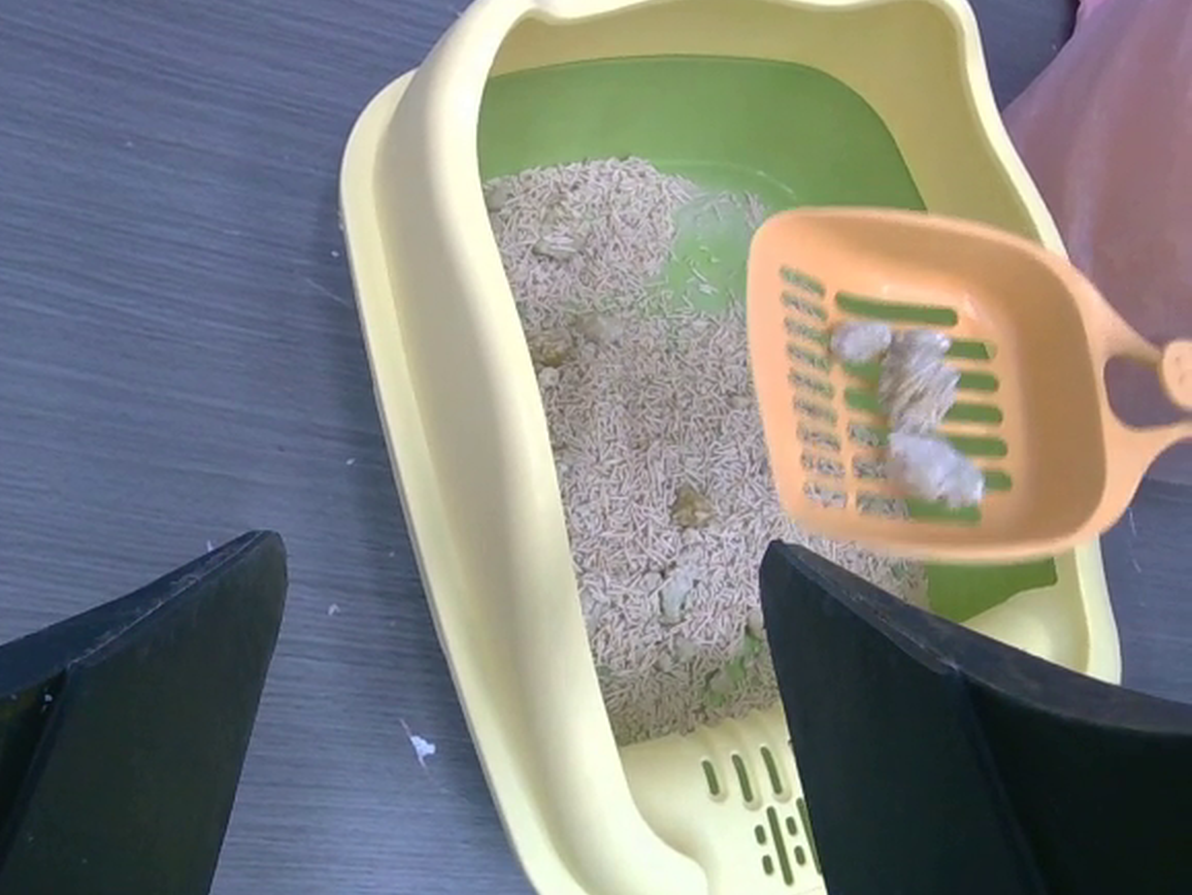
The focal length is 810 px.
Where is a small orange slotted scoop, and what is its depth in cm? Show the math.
Pixel: (1034, 335)
Endpoints: (969, 223), (969, 559)
Apparent size = 559 − 223 = 336 px
Physical size ≈ 10.0 cm
Depth = focal length × physical size ÷ apparent size = 810 × 10.0 ÷ 336 = 24.1 cm
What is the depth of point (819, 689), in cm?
11.9
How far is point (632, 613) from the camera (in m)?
0.356
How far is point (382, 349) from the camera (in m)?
0.289
